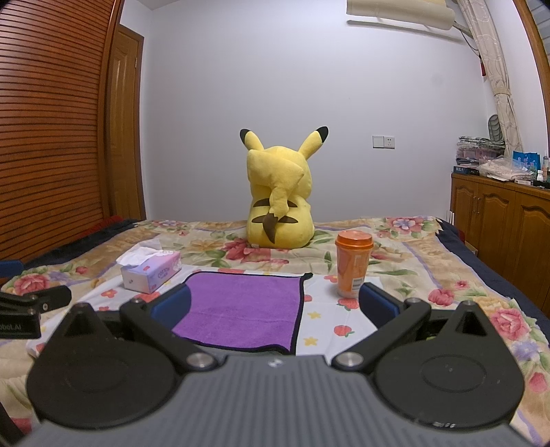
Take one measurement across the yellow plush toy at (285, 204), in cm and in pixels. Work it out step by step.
True span ≈ 35.5 cm
Edge pixels: (284, 147), (287, 248)
Span in pixels = sqrt((287 - 284)^2 + (248 - 147)^2) = 101 px
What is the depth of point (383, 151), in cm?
169.0
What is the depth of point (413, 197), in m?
1.733
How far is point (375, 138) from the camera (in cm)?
167.7
